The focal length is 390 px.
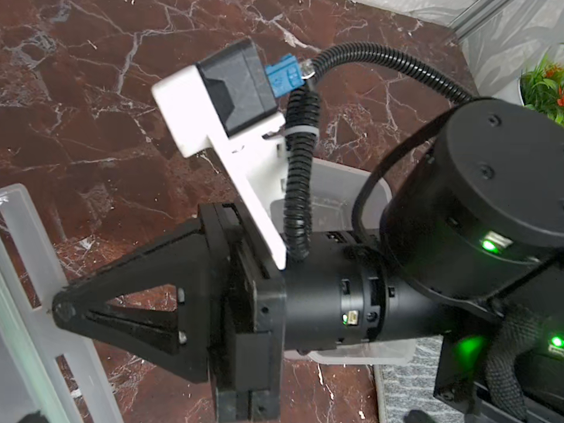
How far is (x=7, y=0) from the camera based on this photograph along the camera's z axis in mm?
353

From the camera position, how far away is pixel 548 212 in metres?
0.143

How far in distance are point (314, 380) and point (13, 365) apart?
1.003 feet

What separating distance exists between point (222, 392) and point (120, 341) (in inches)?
2.26

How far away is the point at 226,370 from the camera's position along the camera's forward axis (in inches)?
6.68

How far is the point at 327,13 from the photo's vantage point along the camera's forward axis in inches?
25.16

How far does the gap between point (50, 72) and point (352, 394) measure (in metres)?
0.437

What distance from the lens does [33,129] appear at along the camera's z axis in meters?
0.330

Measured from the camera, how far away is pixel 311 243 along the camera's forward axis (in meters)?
0.200

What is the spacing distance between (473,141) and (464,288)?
0.183ft

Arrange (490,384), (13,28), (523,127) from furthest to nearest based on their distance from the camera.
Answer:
(13,28)
(490,384)
(523,127)

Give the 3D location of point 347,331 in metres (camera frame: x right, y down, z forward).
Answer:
(0.030, 0.054, 0.196)

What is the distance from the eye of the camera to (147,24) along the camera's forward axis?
0.438 meters

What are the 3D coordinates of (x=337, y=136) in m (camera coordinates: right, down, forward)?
(0.070, -0.096, 0.554)

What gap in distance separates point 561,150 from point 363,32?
574 millimetres

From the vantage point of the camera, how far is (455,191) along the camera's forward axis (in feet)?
0.479

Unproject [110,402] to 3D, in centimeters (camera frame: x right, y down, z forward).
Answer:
(-9.0, 9.4, 19.5)

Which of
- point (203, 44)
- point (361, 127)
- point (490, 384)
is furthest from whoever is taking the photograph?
point (361, 127)

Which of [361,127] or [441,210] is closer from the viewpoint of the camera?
[441,210]

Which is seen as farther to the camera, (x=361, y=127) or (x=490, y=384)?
(x=361, y=127)

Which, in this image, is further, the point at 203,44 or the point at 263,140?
the point at 203,44

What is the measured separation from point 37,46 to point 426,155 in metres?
0.378

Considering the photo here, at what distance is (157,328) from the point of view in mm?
192
